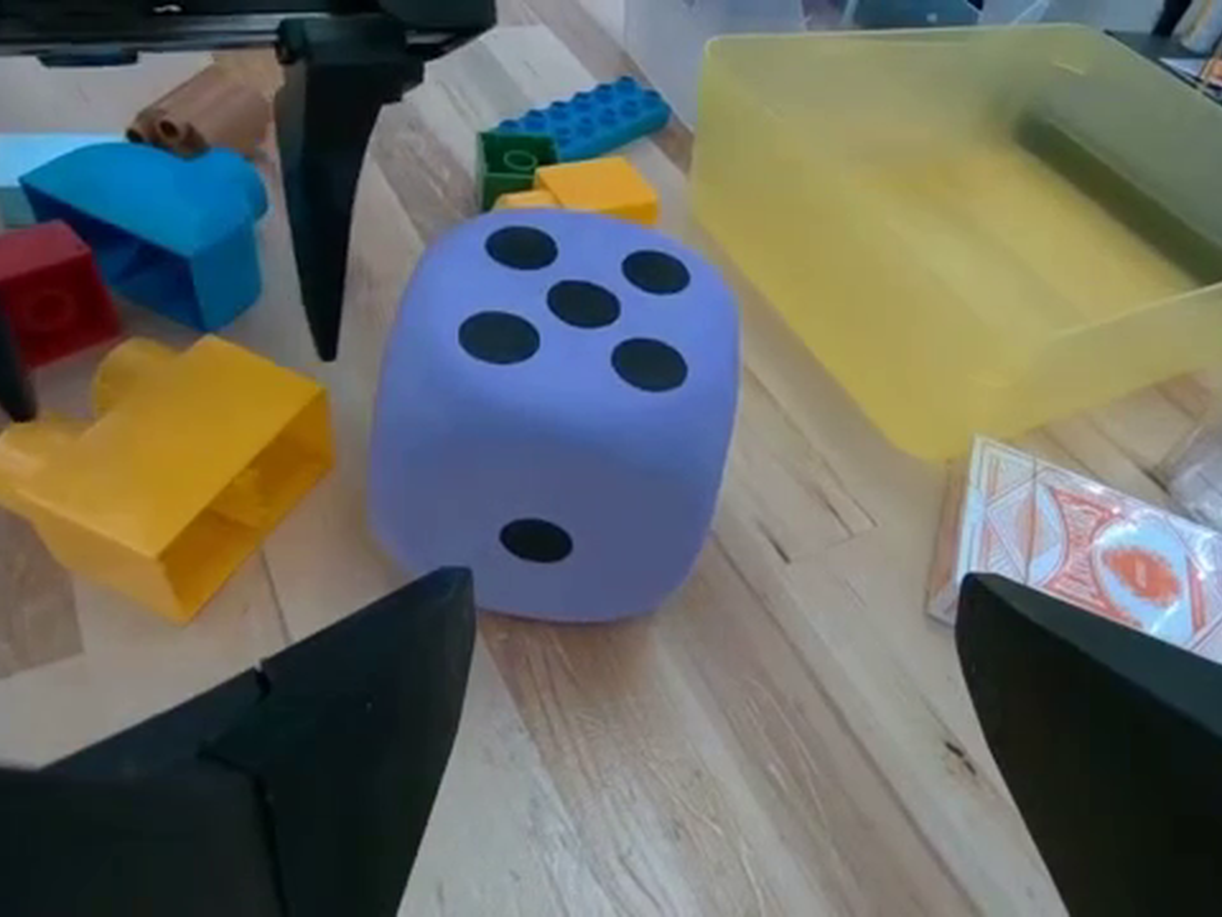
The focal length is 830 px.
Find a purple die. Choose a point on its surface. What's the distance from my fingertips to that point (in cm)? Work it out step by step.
Where the fingertips would meet: pixel (723, 602), depth ≈ 10.9 cm
Purple die: pixel (553, 419), depth ≈ 16.7 cm
Ahead = object depth - fingertip depth = 16.7 - 10.9 = 5.8 cm
Right of the fingertips ≈ -2.9 cm
Down from the fingertips ≈ -2.7 cm
Total distance = √(ahead² + right² + down²) = √(5.8² + (-2.9)² + (-2.7)²) = 7.0 cm
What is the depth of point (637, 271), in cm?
20.0
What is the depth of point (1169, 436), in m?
0.33
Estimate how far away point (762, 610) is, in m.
0.24
